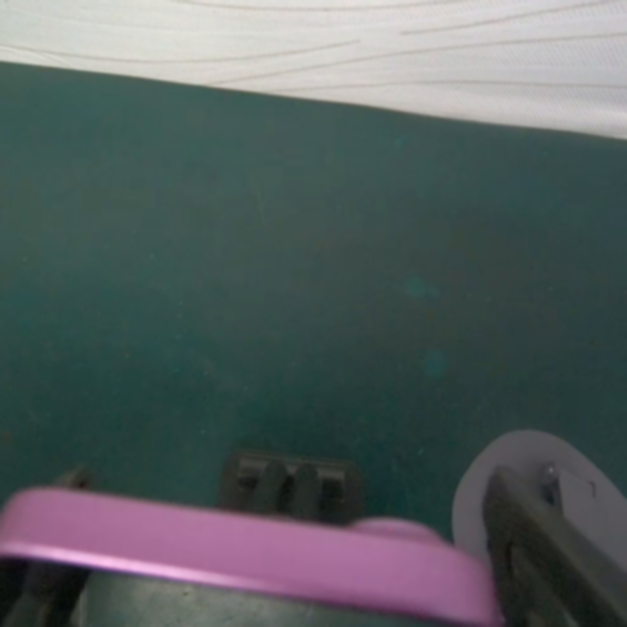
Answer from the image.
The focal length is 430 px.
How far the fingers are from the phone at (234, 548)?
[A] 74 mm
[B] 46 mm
B
